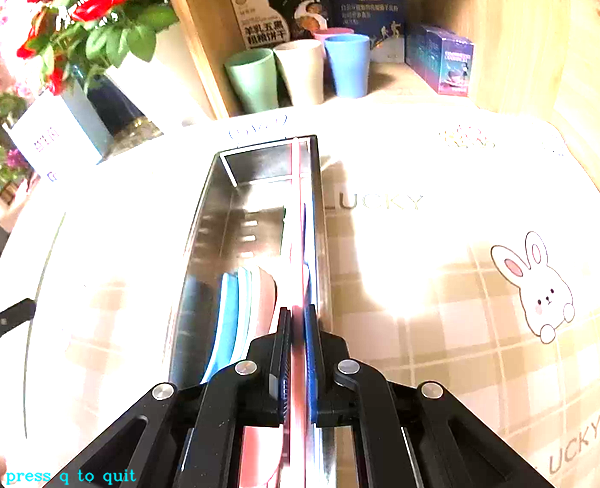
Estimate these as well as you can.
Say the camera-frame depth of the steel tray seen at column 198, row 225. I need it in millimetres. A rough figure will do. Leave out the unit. 182
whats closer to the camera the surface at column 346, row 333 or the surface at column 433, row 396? surface at column 433, row 396
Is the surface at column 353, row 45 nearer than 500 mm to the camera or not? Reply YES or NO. YES.
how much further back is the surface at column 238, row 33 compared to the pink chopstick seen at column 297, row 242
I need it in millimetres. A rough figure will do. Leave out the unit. 203
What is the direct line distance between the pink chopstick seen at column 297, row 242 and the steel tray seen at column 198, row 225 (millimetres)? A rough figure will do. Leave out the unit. 77
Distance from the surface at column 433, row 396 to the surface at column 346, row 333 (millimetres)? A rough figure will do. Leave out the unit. 99
